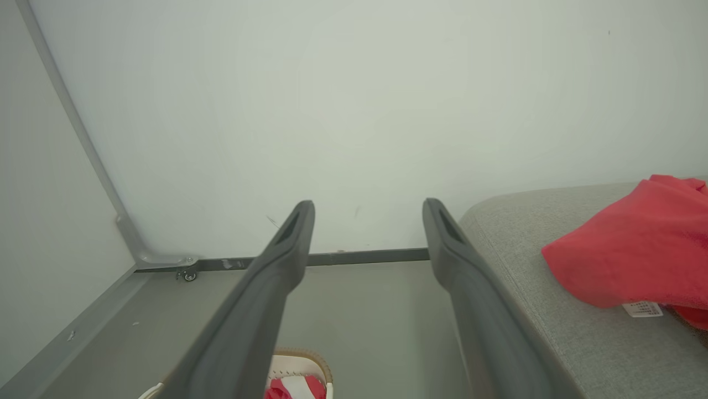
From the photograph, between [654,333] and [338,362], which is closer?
[654,333]

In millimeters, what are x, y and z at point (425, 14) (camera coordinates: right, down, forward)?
(147, -435, 572)

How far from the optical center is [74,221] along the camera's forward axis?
0.739 metres

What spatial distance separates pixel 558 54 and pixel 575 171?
0.981ft

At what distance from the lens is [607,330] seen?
245 mm

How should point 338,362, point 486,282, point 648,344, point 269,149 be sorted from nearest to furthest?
point 486,282, point 648,344, point 338,362, point 269,149

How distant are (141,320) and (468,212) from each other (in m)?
0.960

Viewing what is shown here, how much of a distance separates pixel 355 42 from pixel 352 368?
2.426 ft

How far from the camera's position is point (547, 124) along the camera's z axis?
2.155ft

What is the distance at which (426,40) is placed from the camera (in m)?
0.596

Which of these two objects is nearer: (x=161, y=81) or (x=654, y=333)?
(x=654, y=333)

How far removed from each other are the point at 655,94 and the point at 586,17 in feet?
0.833

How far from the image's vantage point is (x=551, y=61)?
588mm

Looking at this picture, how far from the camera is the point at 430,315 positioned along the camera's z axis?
0.731 m

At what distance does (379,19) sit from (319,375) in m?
0.724

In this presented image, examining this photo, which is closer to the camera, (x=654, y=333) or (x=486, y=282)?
(x=486, y=282)

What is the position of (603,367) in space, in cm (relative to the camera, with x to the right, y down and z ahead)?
(21.1, 12.6, 22.5)

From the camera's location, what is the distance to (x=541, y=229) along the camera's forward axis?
375mm

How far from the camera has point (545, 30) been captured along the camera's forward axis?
56.0 cm

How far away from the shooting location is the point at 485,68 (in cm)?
61.0

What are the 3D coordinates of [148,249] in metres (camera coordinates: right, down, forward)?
(-0.738, 0.104, 0.959)

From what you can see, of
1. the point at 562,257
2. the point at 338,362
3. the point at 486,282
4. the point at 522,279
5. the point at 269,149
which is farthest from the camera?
the point at 269,149

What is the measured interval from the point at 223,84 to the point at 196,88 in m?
0.079
